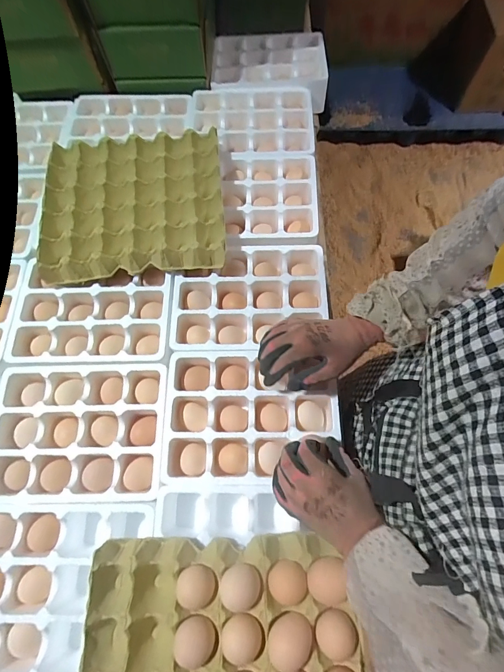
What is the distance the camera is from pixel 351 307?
453mm

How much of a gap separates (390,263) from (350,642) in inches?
62.99

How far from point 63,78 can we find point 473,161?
222.9cm

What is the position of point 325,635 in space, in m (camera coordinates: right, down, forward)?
(0.077, 0.311, 0.370)

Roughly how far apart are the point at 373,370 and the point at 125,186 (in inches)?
20.53

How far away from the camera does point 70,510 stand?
17.98 inches

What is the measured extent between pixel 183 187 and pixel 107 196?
13.2cm

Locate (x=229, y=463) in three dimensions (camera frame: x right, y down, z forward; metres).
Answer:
(-0.031, 0.178, 0.496)

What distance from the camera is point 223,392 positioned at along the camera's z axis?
0.505 meters

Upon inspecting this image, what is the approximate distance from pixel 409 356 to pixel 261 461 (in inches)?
9.72

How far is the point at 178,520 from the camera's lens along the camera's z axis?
0.501m

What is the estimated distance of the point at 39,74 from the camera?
0.770m

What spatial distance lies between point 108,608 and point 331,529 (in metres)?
0.265

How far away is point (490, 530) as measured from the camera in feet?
0.664

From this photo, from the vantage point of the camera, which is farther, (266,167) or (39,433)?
(266,167)

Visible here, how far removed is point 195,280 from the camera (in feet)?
1.899

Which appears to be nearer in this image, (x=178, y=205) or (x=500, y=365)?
(x=500, y=365)

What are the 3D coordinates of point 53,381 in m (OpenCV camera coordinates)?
(-0.305, 0.070, 0.547)

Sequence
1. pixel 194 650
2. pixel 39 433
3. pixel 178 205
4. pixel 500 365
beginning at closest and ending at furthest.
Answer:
pixel 500 365 → pixel 194 650 → pixel 39 433 → pixel 178 205

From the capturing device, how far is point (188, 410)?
1.839 feet

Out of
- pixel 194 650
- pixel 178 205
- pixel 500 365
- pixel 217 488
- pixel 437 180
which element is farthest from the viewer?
pixel 437 180

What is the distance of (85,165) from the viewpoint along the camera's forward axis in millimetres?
639

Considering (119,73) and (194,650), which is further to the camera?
(119,73)
